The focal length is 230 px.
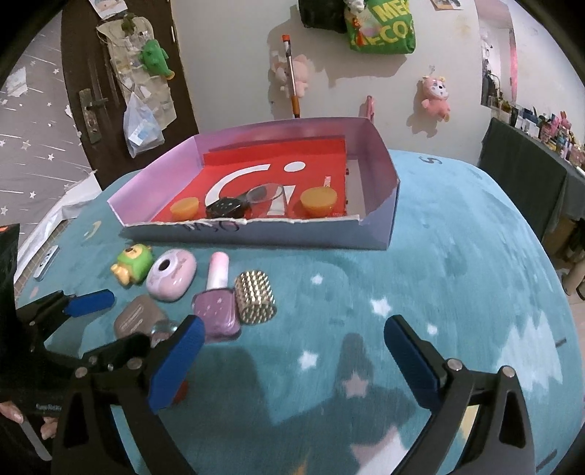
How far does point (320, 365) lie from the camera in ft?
0.410

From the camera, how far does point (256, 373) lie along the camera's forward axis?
125 millimetres

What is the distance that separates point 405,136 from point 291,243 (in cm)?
122.3

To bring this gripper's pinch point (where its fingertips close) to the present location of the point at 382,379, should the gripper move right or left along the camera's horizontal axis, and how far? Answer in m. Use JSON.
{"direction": "right", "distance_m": 0.052}

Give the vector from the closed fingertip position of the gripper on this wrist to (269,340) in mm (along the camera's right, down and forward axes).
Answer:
(-17, 22, 12)

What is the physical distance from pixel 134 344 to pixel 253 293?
0.093m

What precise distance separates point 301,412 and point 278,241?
0.137 metres

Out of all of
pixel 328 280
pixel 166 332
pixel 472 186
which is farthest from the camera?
pixel 472 186

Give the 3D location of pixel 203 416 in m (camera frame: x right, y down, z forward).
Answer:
(-0.056, 0.102, 0.105)

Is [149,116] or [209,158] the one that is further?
[149,116]

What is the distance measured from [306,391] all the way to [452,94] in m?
1.411

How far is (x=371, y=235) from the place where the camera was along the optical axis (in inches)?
6.71

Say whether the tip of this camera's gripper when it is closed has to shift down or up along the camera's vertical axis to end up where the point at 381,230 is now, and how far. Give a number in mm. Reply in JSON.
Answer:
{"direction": "up", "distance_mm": 55}

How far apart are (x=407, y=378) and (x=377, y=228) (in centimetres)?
11.6

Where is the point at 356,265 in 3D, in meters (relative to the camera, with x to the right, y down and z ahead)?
(0.052, 0.009, 0.177)

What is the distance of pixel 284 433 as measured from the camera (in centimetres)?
9.6

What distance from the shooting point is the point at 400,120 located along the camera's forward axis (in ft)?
3.143

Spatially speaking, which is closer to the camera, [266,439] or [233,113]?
[266,439]

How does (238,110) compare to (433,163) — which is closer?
(433,163)

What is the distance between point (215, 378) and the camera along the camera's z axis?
12.4 cm

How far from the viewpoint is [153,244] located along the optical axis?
0.767ft

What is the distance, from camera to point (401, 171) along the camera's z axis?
28.8cm

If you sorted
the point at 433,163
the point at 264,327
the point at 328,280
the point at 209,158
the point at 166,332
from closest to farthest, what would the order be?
the point at 166,332 < the point at 264,327 < the point at 328,280 < the point at 433,163 < the point at 209,158

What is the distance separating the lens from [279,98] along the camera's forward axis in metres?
1.018

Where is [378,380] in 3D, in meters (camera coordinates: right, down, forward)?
(0.051, 0.076, 0.111)

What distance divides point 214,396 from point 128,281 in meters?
0.146

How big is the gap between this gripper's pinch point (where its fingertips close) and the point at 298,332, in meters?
0.022
